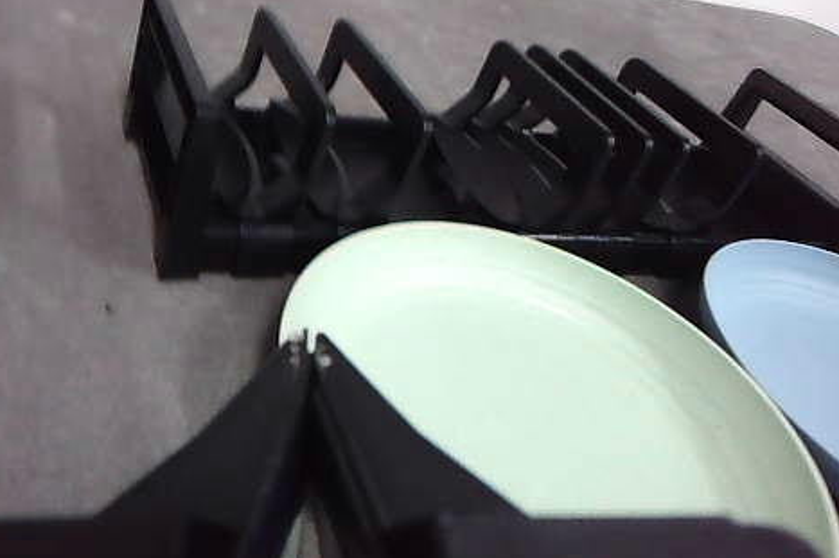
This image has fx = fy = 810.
Prompt: Distance of the green plate at column 556, row 379 from the gripper fingertips, in mm? Return JSON.
Response: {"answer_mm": 233}

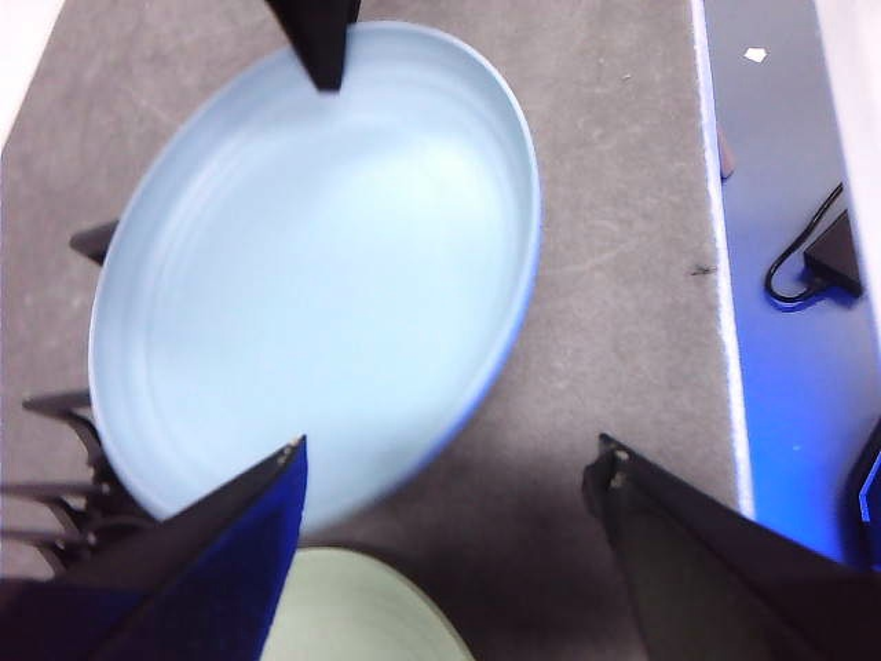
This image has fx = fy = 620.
Prompt: Distance of the blue plate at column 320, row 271 from the gripper fingertips, in mm? Return JSON.
Response: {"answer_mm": 142}

